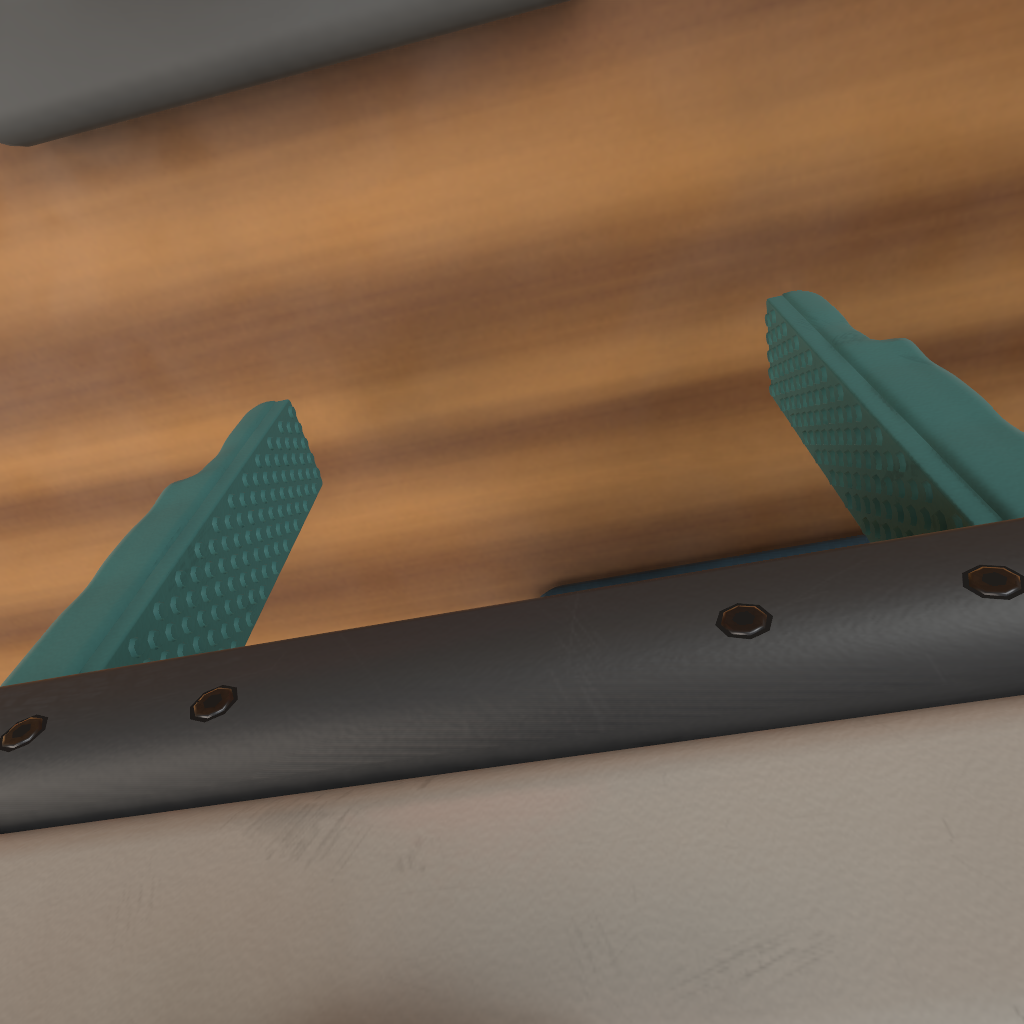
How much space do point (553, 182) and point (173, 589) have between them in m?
0.127

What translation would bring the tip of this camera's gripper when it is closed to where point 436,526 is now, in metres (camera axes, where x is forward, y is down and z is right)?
(0.053, 0.032, -0.027)

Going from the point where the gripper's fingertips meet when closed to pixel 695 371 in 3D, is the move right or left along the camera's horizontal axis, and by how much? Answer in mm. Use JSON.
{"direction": "right", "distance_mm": 46}

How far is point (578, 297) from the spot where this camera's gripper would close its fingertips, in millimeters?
35

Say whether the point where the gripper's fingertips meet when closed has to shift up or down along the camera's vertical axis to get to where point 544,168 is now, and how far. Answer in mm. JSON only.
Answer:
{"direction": "up", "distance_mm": 54}

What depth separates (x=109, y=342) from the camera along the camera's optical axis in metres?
0.209

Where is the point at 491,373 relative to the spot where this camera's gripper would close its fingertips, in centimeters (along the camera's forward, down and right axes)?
(2.7, -1.0, -0.9)

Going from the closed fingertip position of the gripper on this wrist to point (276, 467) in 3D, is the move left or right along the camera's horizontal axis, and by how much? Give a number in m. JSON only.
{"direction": "left", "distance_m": 0.056}

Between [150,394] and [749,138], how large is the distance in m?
0.169

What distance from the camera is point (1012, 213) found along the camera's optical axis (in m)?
0.187

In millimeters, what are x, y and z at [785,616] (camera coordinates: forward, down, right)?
(67, 9, 24)

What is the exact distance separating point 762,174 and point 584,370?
0.207 feet

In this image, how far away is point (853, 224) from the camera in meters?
0.189

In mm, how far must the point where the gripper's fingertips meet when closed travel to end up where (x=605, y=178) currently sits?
55

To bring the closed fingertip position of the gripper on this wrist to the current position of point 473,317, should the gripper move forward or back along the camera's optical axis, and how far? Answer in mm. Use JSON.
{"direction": "forward", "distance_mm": 19}

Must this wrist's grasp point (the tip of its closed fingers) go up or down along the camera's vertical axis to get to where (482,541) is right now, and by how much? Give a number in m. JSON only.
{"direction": "down", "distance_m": 0.036}

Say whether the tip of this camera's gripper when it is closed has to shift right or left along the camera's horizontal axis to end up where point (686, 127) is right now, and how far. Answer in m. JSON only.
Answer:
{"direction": "right", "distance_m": 0.036}

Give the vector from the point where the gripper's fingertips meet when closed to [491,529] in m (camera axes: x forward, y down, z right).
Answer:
(0.054, 0.033, -0.010)

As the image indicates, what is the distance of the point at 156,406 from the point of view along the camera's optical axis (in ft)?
0.717

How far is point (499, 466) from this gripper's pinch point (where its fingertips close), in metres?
0.045
